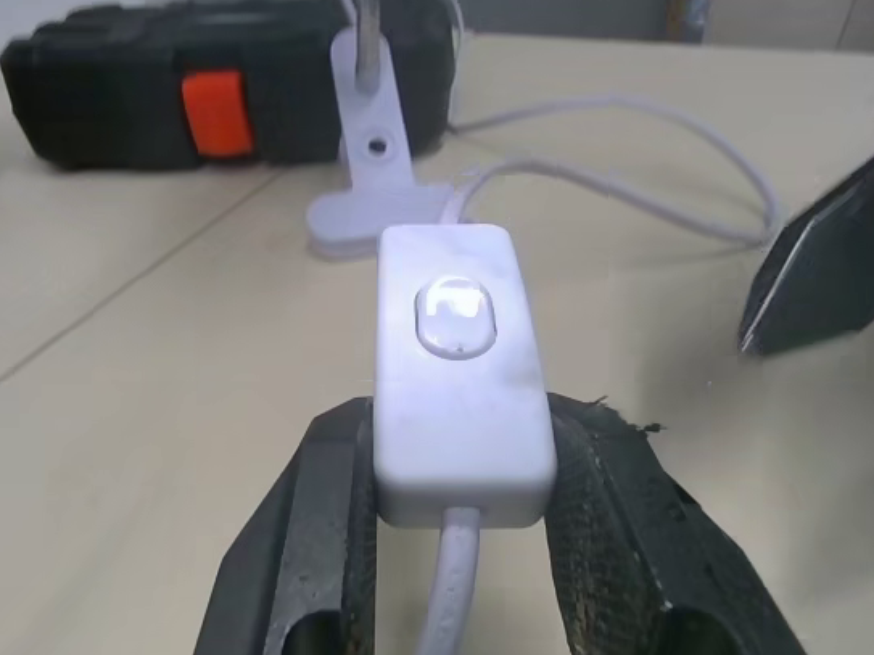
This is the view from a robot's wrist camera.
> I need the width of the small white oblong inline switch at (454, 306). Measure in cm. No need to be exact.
about 1 centimetre
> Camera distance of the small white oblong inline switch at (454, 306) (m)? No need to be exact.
about 0.09 metres
